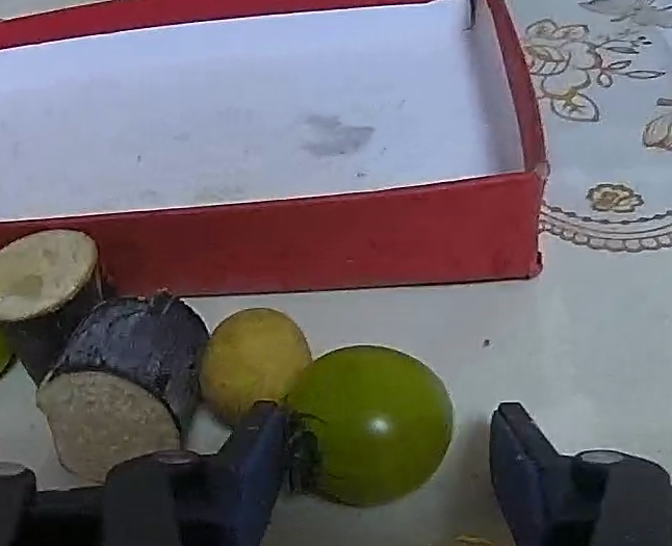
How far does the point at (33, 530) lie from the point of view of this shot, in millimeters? Its depth is about 85 mm.
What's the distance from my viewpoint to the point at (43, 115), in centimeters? 33.6 cm, roughly.
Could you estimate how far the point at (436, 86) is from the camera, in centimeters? That's 30.9 cm.
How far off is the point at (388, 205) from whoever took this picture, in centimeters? Roughly 19.5 cm.
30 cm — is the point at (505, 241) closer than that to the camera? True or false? true
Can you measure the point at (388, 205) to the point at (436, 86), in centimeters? roughly 13.1 cm
